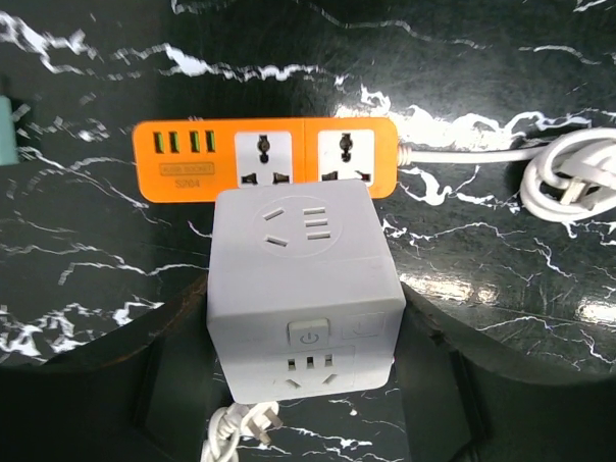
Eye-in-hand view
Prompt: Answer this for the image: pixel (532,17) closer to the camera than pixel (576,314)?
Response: Yes.

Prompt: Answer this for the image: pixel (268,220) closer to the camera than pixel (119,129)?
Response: Yes.

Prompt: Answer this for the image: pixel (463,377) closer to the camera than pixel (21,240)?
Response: Yes.

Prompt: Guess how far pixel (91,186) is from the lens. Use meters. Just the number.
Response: 0.28

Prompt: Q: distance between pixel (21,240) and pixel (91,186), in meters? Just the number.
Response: 0.07

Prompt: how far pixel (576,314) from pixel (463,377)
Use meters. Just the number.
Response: 0.29

